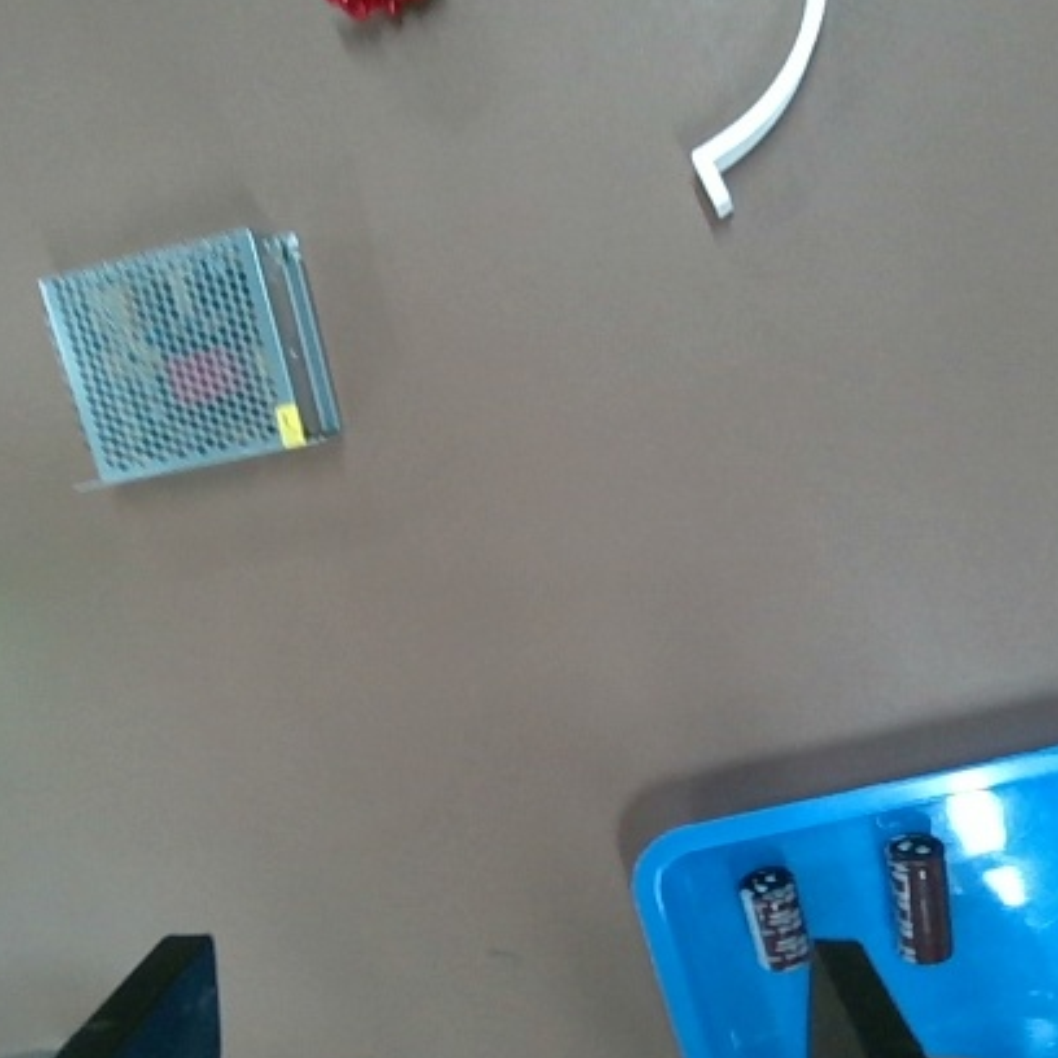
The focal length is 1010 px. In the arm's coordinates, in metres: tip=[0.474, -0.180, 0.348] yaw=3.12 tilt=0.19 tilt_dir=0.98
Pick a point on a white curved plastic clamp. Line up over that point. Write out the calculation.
White curved plastic clamp: pixel (750, 128)
Where the gripper would land: (626, 563)
Offset right in the picture ~ 0.056 m
Offset up in the picture ~ 0.194 m
Picture right, in the arm's axes = (cos(yaw), sin(yaw)) = (cos(3.12), sin(3.12)) = (-1.000, 0.022)
Picture up, in the arm's axes = (-sin(yaw), cos(yaw)) = (-0.022, -1.000)
Move = offset right * picture right + offset up * picture up = 0.056 * (-1.000, 0.022) + 0.194 * (-0.022, -1.000) = (-0.060, -0.193) m
Target = tip + move = (0.474, -0.180) + (-0.060, -0.193) = (0.414, -0.373) m
Length of the move = sqrt((-0.060)**2 + (-0.193)**2) = 0.202 m
Lined up already (within 0.02 m)? 0.202 >= 0.02, so no
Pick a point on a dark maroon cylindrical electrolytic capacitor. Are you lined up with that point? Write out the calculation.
Dark maroon cylindrical electrolytic capacitor: pixel (916, 854)
Where the gripper would land: (626, 563)
Offset right in the picture ~ 0.146 m
Offset up in the picture ~ -0.144 m
Picture right, in the arm's axes = (cos(yaw), sin(yaw)) = (cos(3.12), sin(3.12)) = (-1.000, 0.022)
Picture up, in the arm's axes = (-sin(yaw), cos(yaw)) = (-0.022, -1.000)
Move = offset right * picture right + offset up * picture up = 0.146 * (-1.000, 0.022) + (-0.144) * (-0.022, -1.000) = (-0.143, 0.147) m
Target = tip + move = (0.474, -0.180) + (-0.143, 0.147) = (0.331, -0.033) m
Length of the move = sqrt((-0.143)**2 + 0.147**2) = 0.205 m
Lined up (within 0.02 m)? 0.205 >= 0.02, so no
